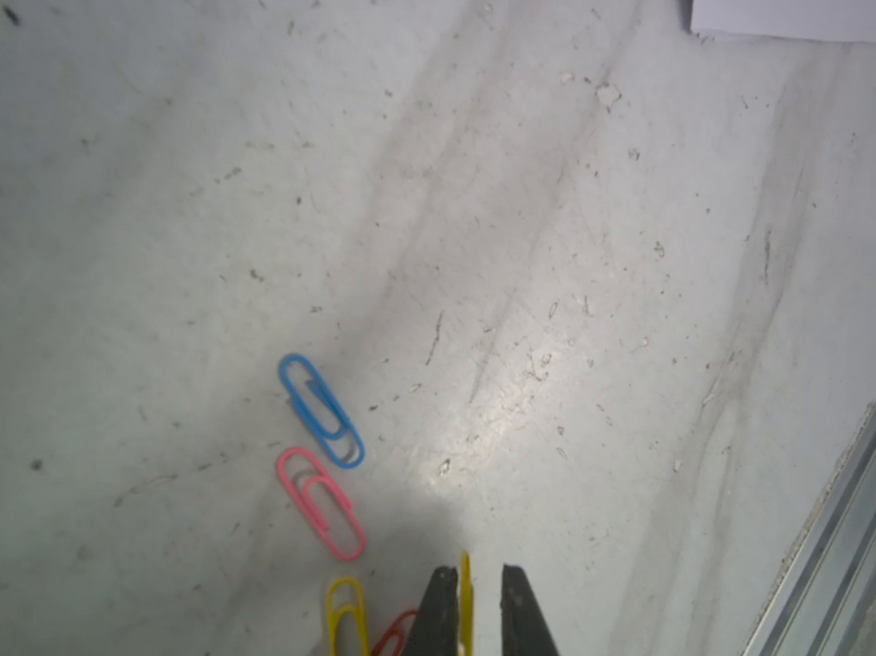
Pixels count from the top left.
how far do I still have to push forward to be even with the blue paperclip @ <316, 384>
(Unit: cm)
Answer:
2 cm.
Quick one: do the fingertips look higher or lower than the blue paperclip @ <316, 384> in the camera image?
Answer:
Lower.
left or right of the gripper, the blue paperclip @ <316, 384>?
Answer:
Left.
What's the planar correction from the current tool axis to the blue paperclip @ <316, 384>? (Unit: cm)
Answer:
Left 3 cm and up 4 cm.
